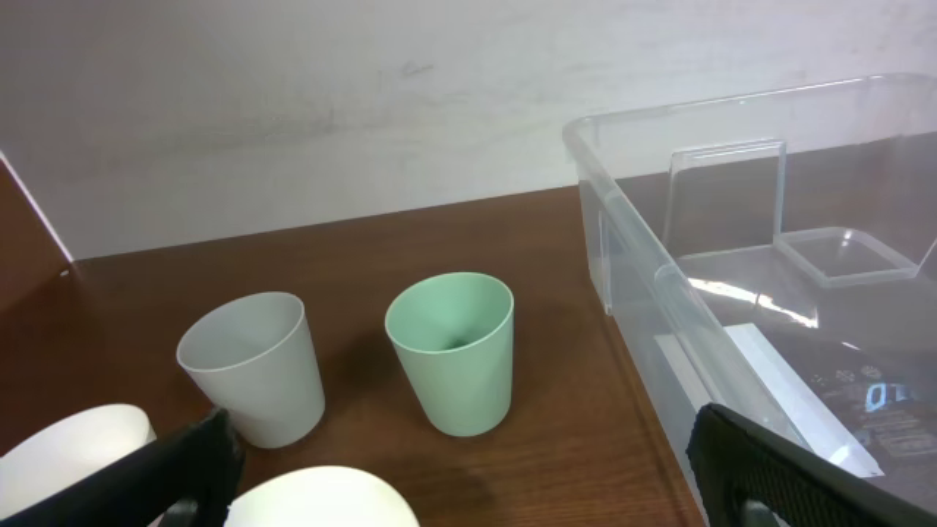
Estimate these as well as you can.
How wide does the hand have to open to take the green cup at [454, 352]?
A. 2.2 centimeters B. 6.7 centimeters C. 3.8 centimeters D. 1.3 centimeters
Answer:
B.
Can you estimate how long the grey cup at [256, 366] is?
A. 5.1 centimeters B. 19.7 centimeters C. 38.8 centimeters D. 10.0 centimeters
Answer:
D.
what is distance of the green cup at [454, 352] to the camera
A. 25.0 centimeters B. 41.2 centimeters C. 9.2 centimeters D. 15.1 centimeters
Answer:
A.
